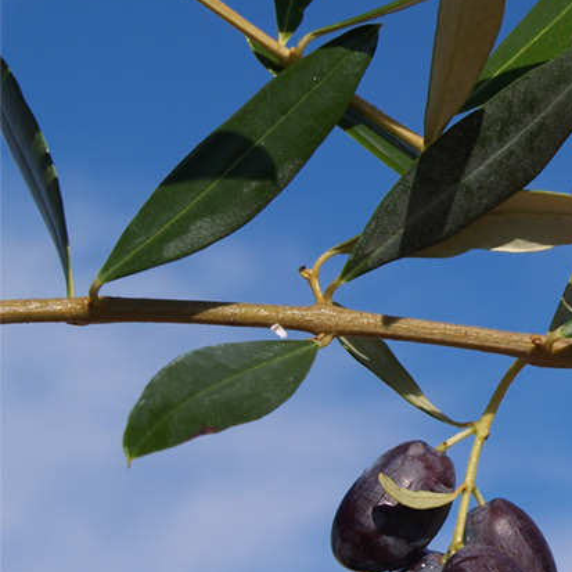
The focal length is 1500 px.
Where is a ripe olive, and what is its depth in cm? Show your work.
Location: (384, 517)
Edges: (348, 567), (436, 452)
Span in pixels = sqrt((436 - 348)^2 + (567 - 452)^2) = 145 px
True span: about 2.4 cm
Distance from the camera = focal length * true span / span in pixels = 1500 * 2.4 / 145 = 24.8 cm
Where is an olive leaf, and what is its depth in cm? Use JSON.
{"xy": [488, 154], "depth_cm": 22.4}
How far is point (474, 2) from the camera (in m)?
0.221
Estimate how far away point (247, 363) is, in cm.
22.2
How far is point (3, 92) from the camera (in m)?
0.253
